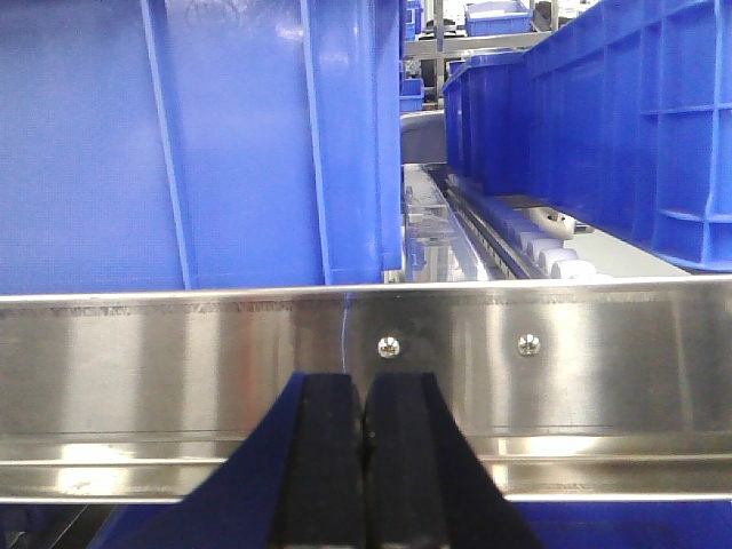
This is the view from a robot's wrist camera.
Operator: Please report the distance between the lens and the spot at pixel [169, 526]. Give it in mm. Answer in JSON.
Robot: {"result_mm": 68}
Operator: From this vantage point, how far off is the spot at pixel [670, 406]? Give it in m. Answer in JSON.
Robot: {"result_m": 0.240}
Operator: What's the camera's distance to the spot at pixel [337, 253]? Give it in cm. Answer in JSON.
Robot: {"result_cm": 26.8}
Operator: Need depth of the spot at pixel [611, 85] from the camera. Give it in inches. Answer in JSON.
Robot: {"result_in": 15.5}
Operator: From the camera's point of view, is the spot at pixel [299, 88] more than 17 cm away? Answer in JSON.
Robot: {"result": true}
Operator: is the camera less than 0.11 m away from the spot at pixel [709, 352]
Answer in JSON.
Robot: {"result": false}
